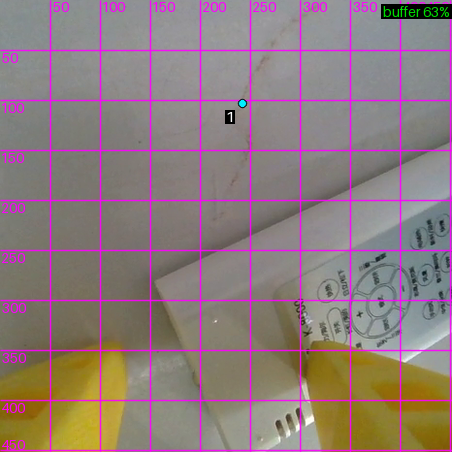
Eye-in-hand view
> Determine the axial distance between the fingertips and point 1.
27 mm
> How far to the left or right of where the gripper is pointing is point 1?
right by 6 mm
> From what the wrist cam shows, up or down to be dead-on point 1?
up
